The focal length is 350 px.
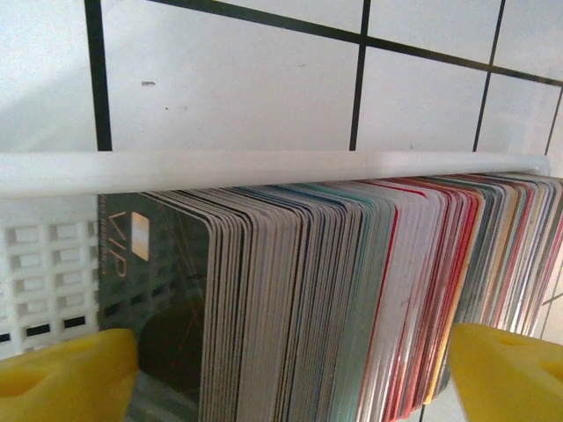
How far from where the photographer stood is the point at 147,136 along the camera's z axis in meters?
0.11

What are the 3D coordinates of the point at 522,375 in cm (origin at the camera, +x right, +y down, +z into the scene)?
(4.3, 2.9, 6.2)

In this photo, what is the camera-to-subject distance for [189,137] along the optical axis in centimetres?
11.5

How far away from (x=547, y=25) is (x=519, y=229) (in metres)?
0.17

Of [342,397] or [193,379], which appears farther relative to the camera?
[342,397]

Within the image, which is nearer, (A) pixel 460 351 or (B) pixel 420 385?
(A) pixel 460 351

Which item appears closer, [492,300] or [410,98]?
[492,300]

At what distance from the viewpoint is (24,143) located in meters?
0.09

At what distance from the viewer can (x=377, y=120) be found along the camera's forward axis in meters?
0.16

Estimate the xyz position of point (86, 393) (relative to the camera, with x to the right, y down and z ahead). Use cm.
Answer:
(-3.8, 3.5, 6.7)

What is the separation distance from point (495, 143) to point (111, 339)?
23.7cm

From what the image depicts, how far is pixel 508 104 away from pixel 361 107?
0.415ft

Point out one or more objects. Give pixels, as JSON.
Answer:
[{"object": "credit cards", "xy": [352, 299]}]

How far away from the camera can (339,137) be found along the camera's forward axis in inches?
5.88

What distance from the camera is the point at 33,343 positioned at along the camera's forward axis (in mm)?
105

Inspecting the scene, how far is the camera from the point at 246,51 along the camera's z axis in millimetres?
118

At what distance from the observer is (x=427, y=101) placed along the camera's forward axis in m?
0.17

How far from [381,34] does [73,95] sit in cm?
12.1
